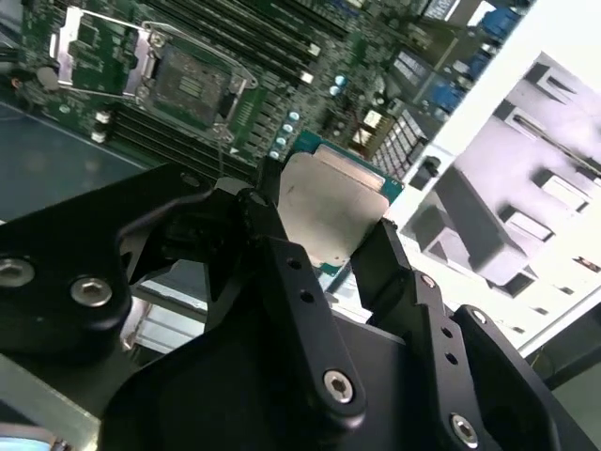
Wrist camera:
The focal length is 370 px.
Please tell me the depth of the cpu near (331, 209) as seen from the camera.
around 146 mm
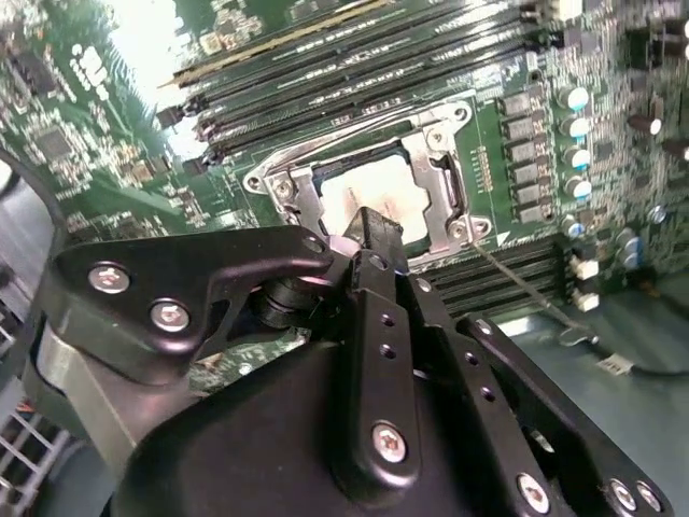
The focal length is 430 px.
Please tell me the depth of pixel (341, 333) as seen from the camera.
around 97 mm
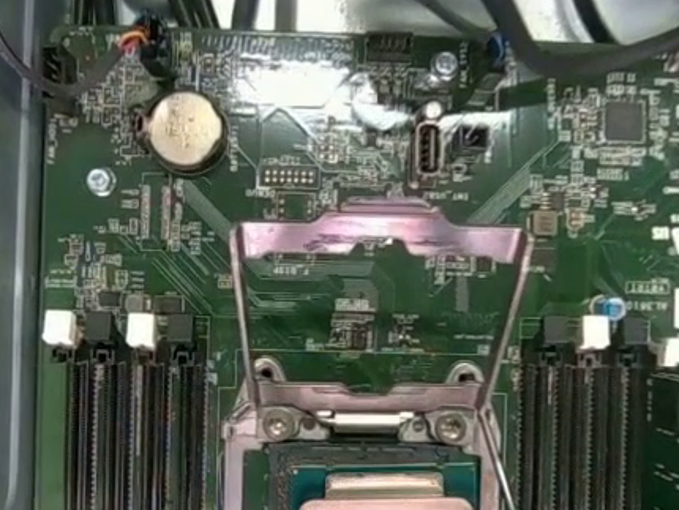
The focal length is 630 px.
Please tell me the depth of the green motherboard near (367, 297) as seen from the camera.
around 175 mm
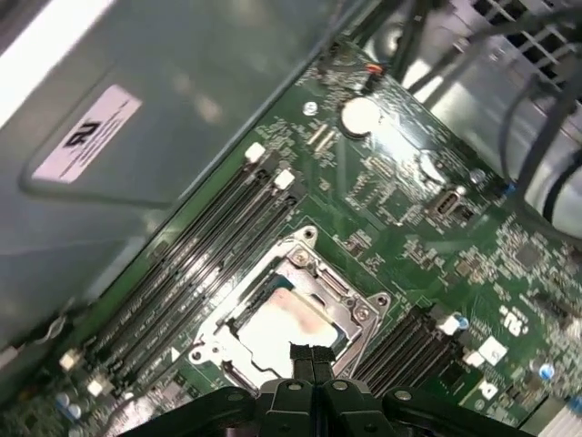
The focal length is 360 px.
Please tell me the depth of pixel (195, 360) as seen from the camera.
around 206 mm
